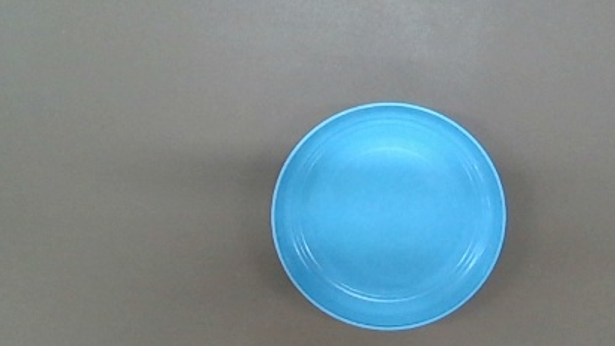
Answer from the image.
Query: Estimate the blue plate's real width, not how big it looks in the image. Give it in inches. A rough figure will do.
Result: Roughly 8 inches.
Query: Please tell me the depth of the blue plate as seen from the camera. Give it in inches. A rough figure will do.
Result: The blue plate sits about 20 inches away.
